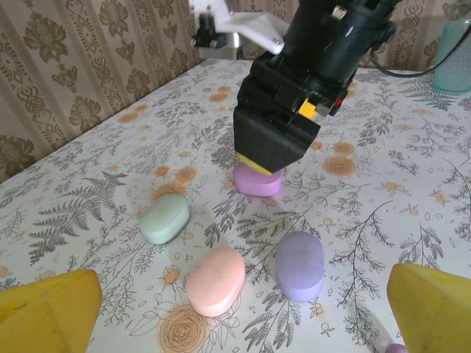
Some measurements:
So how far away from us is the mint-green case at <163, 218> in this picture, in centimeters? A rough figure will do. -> Around 30 centimeters
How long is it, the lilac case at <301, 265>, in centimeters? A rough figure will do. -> Around 6 centimeters
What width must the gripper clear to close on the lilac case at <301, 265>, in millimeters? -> Around 39 millimeters
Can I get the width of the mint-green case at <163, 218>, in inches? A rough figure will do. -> Around 2 inches
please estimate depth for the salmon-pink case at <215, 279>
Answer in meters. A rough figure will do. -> Around 0.24 meters
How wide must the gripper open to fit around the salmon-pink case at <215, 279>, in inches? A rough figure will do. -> Around 2 inches
